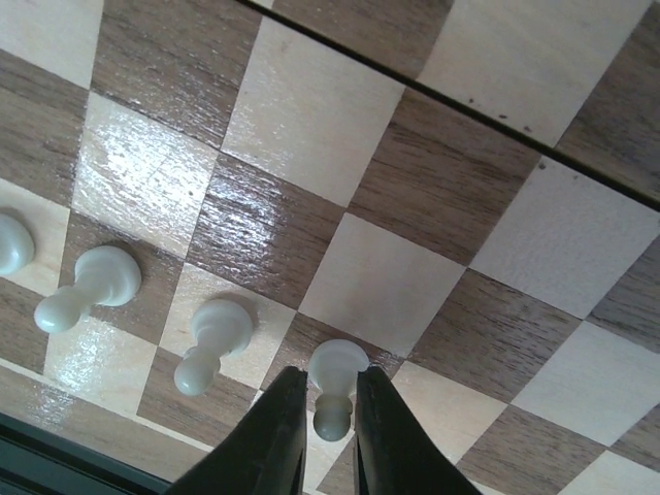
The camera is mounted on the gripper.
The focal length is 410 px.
- between the point at (646, 69) and the point at (53, 244) which is further from camera
- The point at (53, 244).
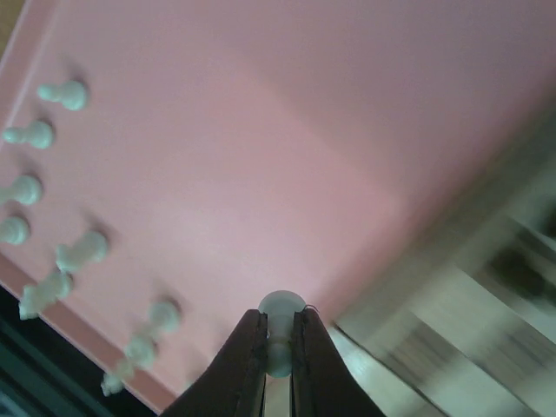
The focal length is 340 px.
- between the point at (38, 382) and the point at (536, 138) which is further from camera
- The point at (38, 382).
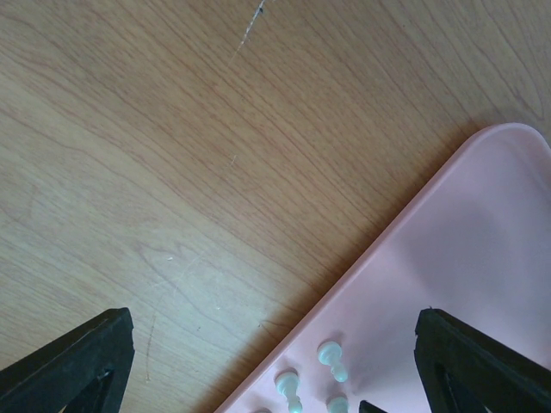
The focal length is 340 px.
- between the point at (303, 34) and the point at (486, 385) which is further from camera
- The point at (303, 34).
